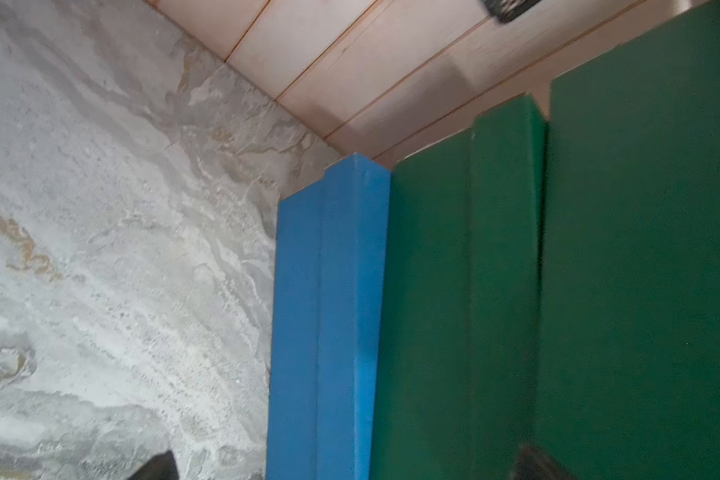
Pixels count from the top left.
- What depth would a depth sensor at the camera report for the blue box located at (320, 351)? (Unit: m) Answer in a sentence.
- The camera is 0.279 m from the blue box located at (320, 351).
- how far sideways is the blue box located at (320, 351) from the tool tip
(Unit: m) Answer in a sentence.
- I'd say 0.021 m left.
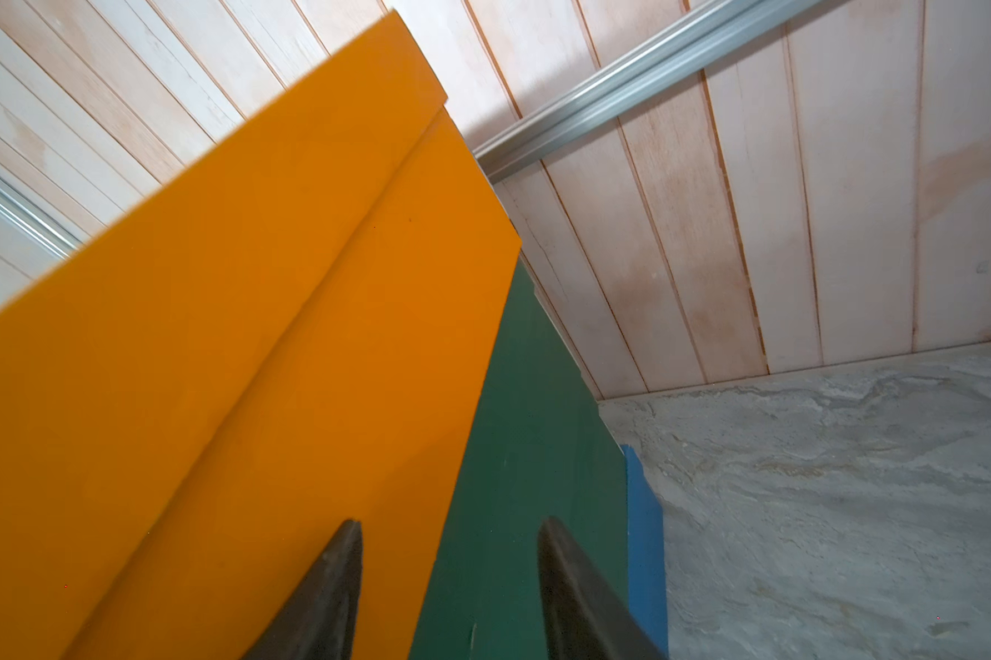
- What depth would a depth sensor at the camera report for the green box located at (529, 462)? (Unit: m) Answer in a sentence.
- The camera is 0.206 m from the green box located at (529, 462).
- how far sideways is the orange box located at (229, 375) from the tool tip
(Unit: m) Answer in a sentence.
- I'd say 0.048 m left.
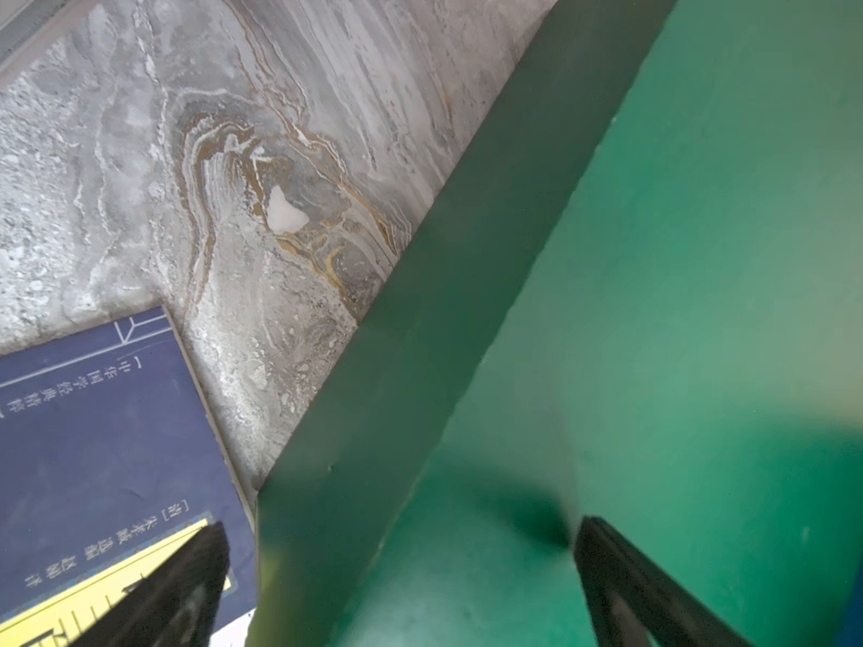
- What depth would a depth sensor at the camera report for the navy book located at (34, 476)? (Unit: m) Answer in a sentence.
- The camera is 0.139 m from the navy book located at (34, 476).
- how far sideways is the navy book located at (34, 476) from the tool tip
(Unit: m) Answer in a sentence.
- I'd say 0.141 m left.
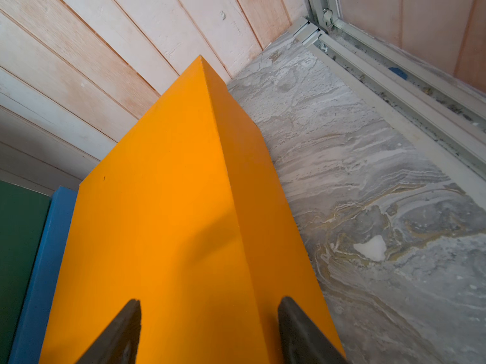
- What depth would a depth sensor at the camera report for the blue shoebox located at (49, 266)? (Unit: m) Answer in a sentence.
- The camera is 0.309 m from the blue shoebox located at (49, 266).
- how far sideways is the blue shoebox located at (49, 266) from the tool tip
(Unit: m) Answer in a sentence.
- I'd say 0.235 m left.
